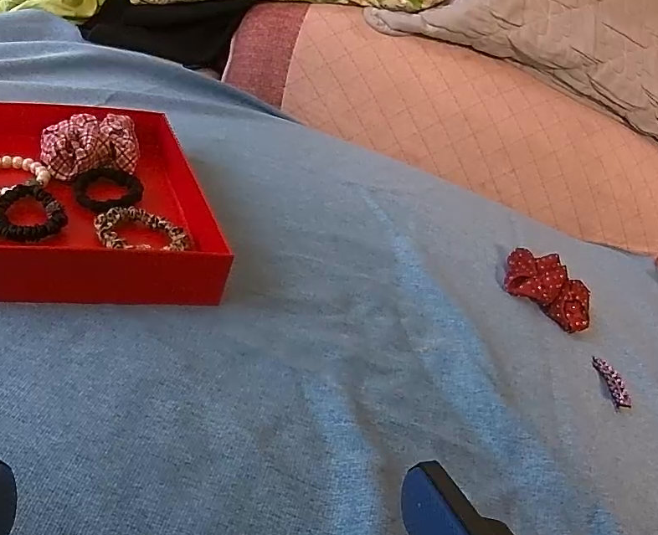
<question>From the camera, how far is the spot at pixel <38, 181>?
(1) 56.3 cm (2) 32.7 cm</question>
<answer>2</answer>
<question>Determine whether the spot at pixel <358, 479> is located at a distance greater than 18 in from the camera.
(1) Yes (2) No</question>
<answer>2</answer>
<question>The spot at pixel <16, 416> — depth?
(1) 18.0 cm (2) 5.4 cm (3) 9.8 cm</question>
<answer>1</answer>
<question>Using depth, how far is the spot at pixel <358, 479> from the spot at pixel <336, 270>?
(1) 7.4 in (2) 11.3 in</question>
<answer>1</answer>
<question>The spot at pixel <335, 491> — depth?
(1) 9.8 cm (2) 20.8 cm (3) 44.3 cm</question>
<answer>2</answer>
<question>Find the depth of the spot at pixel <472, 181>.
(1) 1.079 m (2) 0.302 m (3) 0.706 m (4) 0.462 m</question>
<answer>3</answer>
